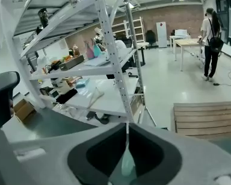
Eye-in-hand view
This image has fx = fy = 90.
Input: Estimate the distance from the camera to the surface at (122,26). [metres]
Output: Approx. 4.74 meters.
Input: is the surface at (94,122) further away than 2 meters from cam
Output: Nope.
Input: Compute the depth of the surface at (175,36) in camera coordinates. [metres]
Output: Approx. 3.00 meters.
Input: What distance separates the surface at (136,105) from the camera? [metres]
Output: Approx. 1.20 meters.
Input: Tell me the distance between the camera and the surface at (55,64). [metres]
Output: Approx. 0.99 meters.
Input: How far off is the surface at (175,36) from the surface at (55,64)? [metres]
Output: Approx. 4.44 meters.
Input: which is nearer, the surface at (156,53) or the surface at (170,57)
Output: The surface at (170,57).
